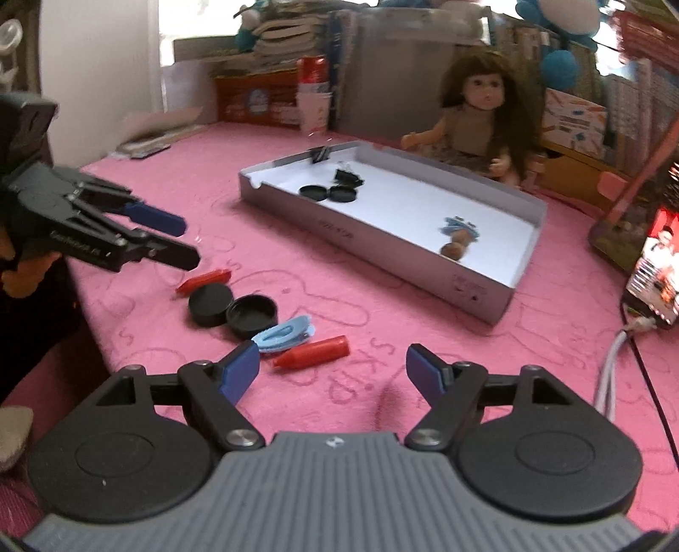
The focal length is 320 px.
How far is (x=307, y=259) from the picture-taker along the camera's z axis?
0.267 metres

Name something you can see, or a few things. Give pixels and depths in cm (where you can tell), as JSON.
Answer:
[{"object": "white cable", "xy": [611, 370]}, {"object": "light blue clip", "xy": [282, 336], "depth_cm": 18.6}, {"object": "red crayon", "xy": [314, 353], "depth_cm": 17.7}]

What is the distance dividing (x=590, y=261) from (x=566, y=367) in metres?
0.198

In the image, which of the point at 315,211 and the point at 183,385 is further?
the point at 315,211

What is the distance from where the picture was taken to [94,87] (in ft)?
1.704

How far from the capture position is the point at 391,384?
0.562 feet

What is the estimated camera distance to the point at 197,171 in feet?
1.494

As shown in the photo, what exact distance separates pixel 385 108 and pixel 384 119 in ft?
0.084

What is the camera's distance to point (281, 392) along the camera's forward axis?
0.165 meters

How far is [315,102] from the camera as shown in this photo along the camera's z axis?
1.962 ft

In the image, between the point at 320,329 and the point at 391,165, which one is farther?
the point at 391,165

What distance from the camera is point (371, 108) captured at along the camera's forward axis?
2.005 ft

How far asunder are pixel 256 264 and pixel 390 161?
11.63 inches

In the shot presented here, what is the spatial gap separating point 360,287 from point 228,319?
0.332 feet

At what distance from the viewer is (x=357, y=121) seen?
2.087 feet

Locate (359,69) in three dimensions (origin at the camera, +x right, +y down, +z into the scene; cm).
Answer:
(4.9, -43.7, 58.8)

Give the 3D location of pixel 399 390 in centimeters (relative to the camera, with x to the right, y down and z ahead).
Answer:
(3.6, 6.8, 16.8)

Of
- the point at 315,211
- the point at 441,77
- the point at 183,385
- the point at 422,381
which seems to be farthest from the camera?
the point at 441,77
